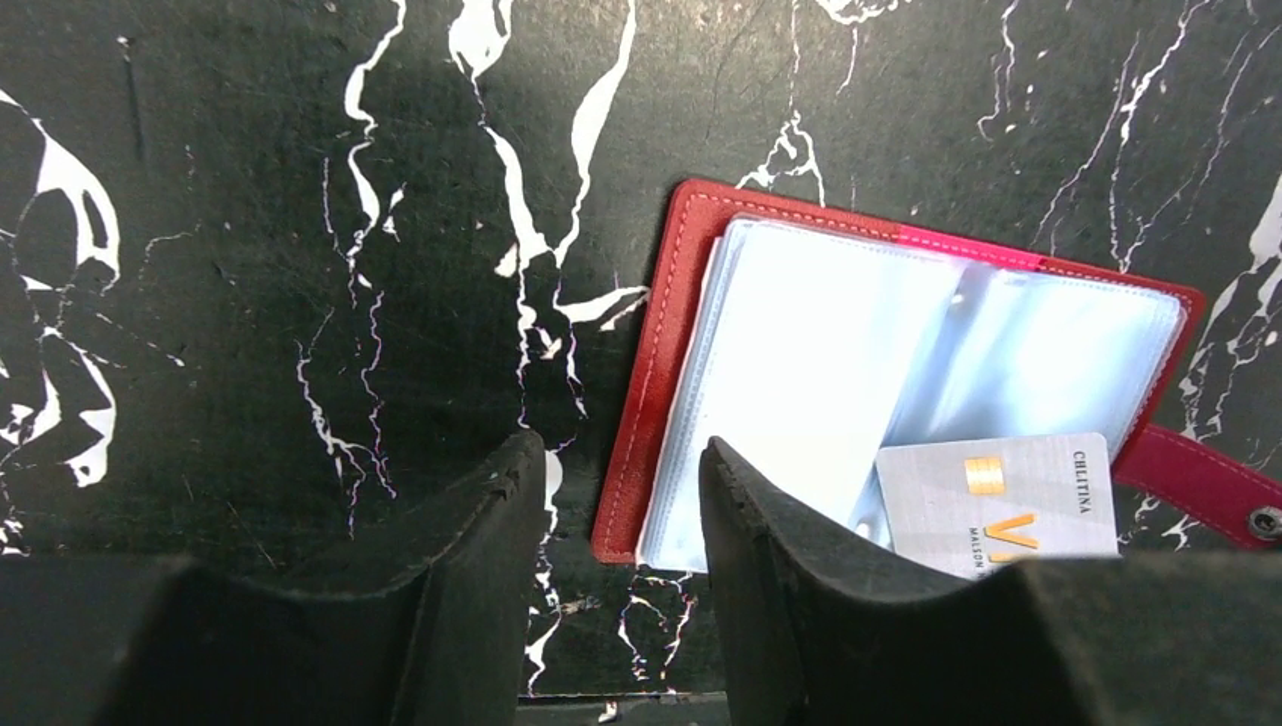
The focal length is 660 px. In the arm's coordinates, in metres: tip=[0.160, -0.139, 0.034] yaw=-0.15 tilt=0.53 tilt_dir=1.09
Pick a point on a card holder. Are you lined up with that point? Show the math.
Card holder: pixel (874, 344)
Going straight down, the gripper lands at: (604, 409)
Error right in the image: about 0.070 m
Error up in the image: about 0.015 m
Image right, in the arm's axes = (cos(yaw), sin(yaw)) = (cos(-0.15), sin(-0.15)) = (0.989, -0.149)
Image up, in the arm's axes = (-sin(yaw), cos(yaw)) = (0.149, 0.989)
Move = error right * image right + error up * image up = 0.070 * (0.989, -0.149) + 0.015 * (0.149, 0.989) = (0.071, 0.004) m
Target = tip + move = (0.160, -0.139) + (0.071, 0.004) = (0.231, -0.135) m
Distance to move = sqrt(0.071^2 + 0.004^2) = 0.071 m
Lined up (within 0.02 m)? 0.071 >= 0.02, so no
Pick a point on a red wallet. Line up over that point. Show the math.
Red wallet: pixel (1226, 495)
Going straight down, the gripper lands at: (604, 409)
Error right in the image: about 0.181 m
Error up in the image: about -0.033 m
Image right, in the arm's axes = (cos(yaw), sin(yaw)) = (cos(-0.15), sin(-0.15)) = (0.989, -0.149)
Image up, in the arm's axes = (-sin(yaw), cos(yaw)) = (0.149, 0.989)
Move = error right * image right + error up * image up = 0.181 * (0.989, -0.149) + (-0.033) * (0.149, 0.989) = (0.174, -0.060) m
Target = tip + move = (0.160, -0.139) + (0.174, -0.060) = (0.334, -0.199) m
Distance to move = sqrt(0.174^2 + (-0.060)^2) = 0.184 m
Already lined up (within 0.02 m)? 0.184 >= 0.02, so no
